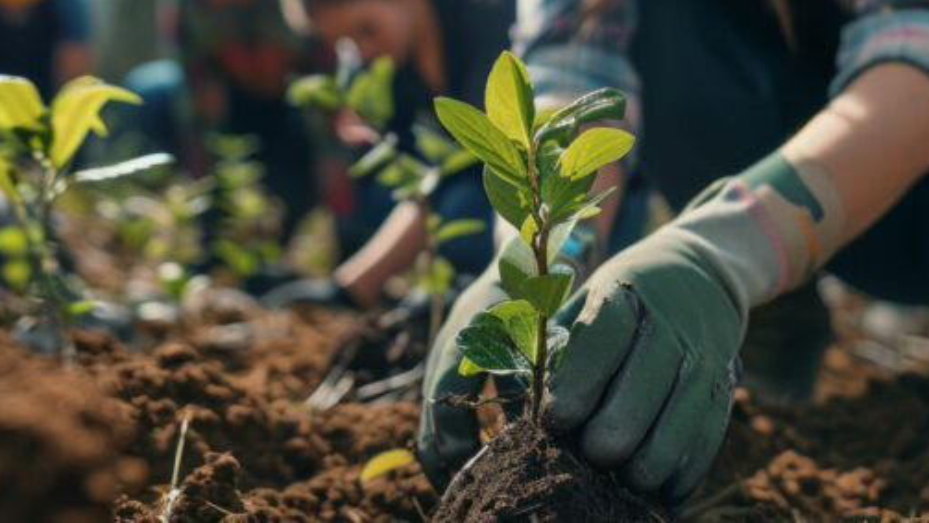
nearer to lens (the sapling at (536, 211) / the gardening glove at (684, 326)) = the sapling
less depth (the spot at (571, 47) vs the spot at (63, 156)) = the spot at (63, 156)
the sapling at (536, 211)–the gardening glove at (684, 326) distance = 14.5 cm
